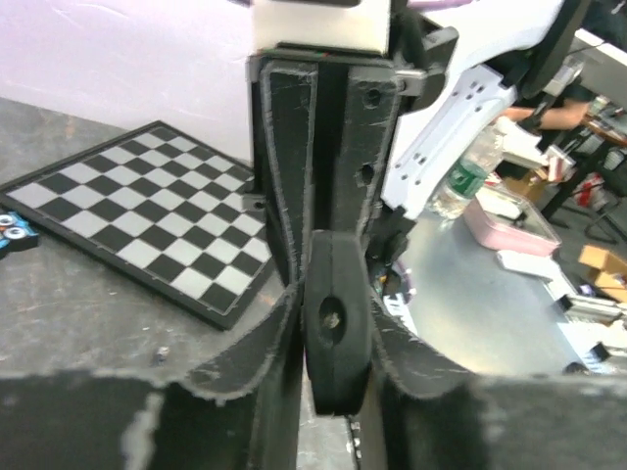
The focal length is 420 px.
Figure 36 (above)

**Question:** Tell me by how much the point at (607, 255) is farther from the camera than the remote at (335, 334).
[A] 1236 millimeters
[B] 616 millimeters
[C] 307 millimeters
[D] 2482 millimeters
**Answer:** D

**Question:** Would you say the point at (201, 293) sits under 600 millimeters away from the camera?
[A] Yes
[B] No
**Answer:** A

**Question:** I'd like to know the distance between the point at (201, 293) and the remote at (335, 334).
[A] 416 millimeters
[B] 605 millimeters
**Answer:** A

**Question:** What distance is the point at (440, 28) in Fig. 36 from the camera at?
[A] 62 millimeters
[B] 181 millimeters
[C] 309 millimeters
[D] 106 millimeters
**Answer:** C

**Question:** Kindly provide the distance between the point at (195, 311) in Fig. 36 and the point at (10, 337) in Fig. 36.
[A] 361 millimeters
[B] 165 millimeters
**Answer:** B

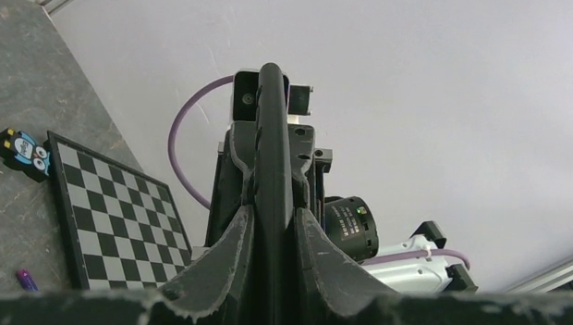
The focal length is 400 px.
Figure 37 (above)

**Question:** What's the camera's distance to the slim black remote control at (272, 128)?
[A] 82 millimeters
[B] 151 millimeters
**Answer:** B

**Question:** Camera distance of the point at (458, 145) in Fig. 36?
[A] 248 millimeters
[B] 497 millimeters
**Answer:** B

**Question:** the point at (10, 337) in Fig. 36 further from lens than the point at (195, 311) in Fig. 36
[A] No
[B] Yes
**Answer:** A

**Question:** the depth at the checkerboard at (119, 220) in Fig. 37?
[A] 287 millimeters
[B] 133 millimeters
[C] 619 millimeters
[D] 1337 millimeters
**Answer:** C

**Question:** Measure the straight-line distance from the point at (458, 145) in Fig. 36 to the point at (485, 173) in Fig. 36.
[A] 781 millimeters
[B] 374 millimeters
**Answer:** B

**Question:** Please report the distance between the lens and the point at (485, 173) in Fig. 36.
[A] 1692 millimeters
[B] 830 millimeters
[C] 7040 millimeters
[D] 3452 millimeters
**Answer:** B

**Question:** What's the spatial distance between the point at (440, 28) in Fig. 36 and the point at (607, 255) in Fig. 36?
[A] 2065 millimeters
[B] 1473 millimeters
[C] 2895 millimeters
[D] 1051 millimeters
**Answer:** C

